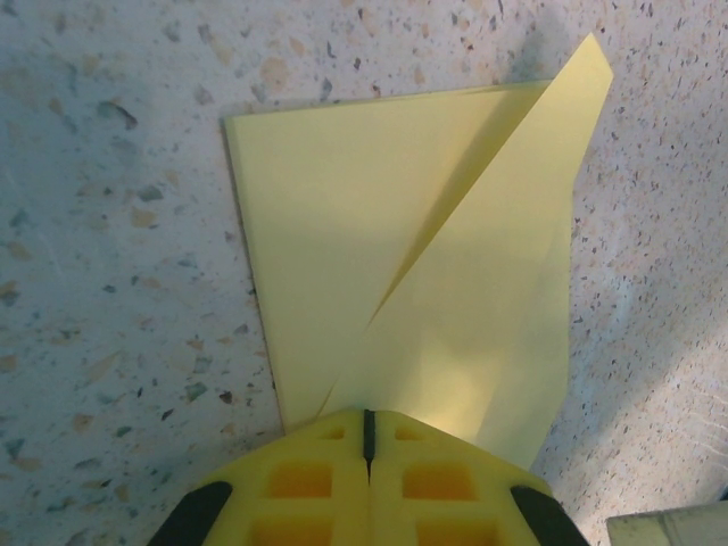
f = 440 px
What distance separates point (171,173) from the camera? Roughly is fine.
Approximately 6 cm.

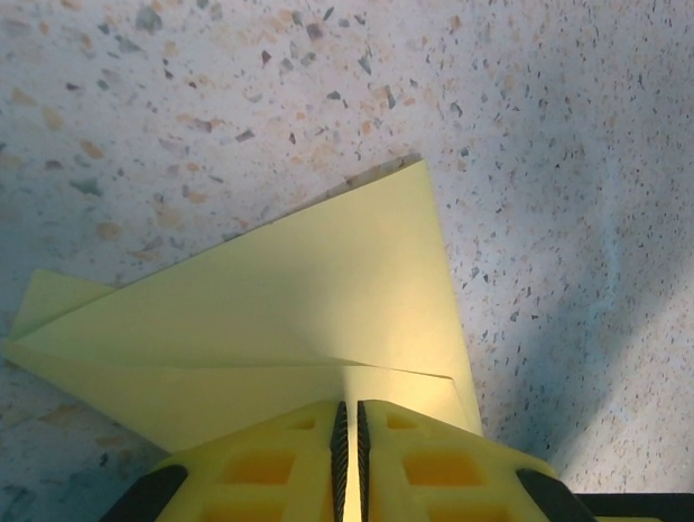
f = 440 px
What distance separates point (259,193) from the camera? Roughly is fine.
Approximately 8 cm.

